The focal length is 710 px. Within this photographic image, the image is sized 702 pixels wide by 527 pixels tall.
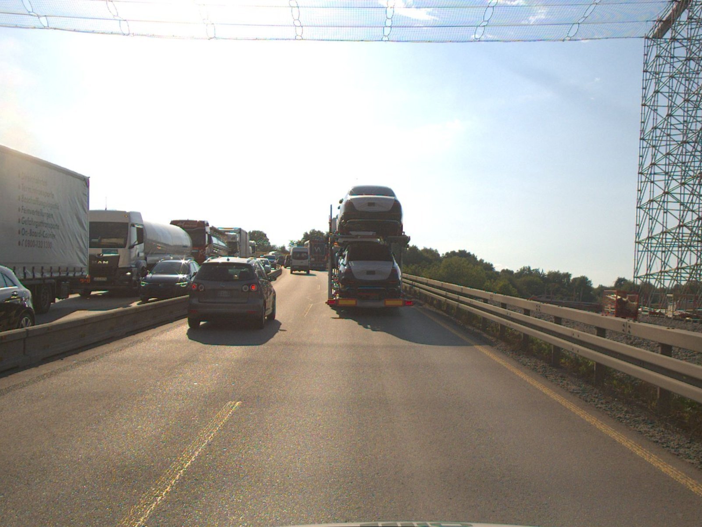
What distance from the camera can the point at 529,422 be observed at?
22.9 feet

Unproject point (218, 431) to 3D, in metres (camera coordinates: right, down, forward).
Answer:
(-1.20, 1.45, 6.50)

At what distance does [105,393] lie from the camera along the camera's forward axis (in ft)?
27.2

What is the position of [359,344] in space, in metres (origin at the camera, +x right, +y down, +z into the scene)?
(0.16, 1.49, 13.56)

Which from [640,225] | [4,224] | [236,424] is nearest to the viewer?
[236,424]

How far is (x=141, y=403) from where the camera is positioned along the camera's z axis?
773 centimetres

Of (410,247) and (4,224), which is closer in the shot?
(4,224)

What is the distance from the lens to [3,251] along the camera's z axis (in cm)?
1718

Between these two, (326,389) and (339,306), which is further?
(339,306)

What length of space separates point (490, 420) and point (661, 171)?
36734 mm

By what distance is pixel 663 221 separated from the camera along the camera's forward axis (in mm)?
37044

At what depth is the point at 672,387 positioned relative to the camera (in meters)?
6.68

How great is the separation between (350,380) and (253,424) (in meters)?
2.68

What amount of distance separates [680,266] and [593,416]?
30.3m

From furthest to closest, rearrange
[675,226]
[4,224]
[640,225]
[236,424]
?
[640,225]
[675,226]
[4,224]
[236,424]

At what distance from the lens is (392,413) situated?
738 centimetres

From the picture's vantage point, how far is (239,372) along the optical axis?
10.0 m

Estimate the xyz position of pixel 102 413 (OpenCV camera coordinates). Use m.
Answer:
(-2.48, 1.43, 7.18)

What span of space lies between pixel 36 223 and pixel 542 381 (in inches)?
575

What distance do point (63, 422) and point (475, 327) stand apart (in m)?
12.2

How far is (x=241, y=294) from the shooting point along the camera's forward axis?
15369 millimetres

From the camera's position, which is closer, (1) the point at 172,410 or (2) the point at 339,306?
(1) the point at 172,410

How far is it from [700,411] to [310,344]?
831 cm
